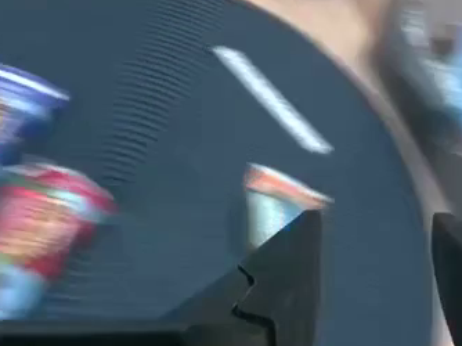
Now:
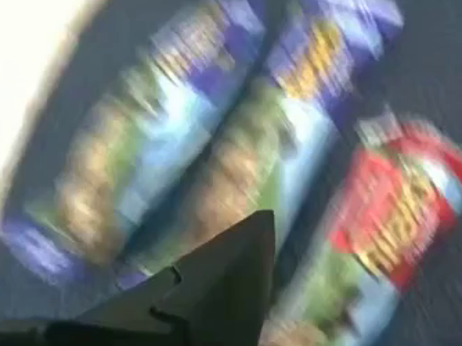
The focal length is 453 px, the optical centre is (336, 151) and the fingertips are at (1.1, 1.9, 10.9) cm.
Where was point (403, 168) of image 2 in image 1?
[48, 195]
